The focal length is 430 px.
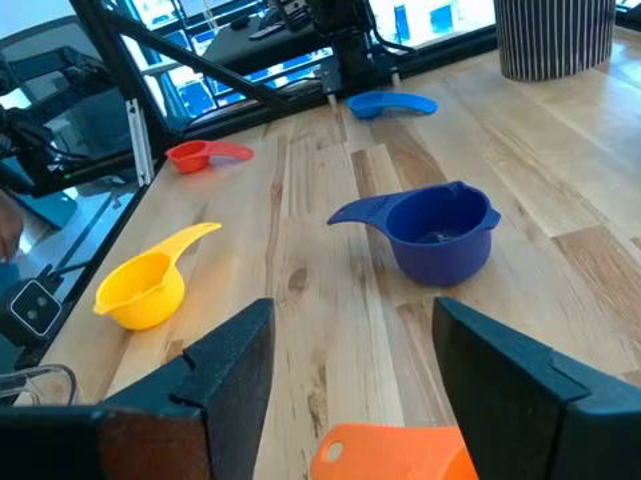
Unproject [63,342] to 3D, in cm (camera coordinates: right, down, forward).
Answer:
(-24.5, 9.7, 40.6)

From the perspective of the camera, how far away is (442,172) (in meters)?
0.442

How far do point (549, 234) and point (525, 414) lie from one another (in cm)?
29.6

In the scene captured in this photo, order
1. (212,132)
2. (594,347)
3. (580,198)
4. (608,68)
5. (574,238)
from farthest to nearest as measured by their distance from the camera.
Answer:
(212,132)
(608,68)
(580,198)
(574,238)
(594,347)

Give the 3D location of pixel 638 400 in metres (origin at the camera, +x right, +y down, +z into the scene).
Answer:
(0.045, 0.023, 0.060)

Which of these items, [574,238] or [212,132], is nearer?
[574,238]

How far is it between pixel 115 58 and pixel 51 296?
0.435 meters

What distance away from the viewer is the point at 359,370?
0.281 meters

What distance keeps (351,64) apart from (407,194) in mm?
432

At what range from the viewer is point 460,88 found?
60.4 centimetres

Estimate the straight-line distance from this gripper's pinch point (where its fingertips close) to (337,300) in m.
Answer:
0.232

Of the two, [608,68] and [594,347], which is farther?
[608,68]

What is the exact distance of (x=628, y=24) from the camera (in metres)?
0.593

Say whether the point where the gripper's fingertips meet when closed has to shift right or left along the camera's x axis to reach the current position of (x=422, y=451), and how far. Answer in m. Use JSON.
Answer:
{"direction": "right", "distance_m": 0.031}

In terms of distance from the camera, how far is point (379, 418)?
250 mm

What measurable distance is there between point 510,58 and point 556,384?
0.596m

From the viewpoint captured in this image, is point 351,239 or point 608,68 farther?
point 608,68

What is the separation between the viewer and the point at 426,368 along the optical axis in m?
0.266

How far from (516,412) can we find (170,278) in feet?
1.128

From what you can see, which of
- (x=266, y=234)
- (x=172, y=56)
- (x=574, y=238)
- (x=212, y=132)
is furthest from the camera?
(x=212, y=132)

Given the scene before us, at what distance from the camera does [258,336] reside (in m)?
0.082

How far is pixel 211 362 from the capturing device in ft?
0.228

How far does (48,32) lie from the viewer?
5.713 ft

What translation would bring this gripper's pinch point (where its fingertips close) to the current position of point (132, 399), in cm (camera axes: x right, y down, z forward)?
(-3.5, 0.3, -5.1)

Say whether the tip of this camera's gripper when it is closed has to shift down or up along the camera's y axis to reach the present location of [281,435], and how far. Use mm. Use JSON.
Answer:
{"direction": "down", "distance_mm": 100}

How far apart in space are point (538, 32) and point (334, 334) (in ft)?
1.464

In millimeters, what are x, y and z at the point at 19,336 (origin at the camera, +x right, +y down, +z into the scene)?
(-279, 90, 394)
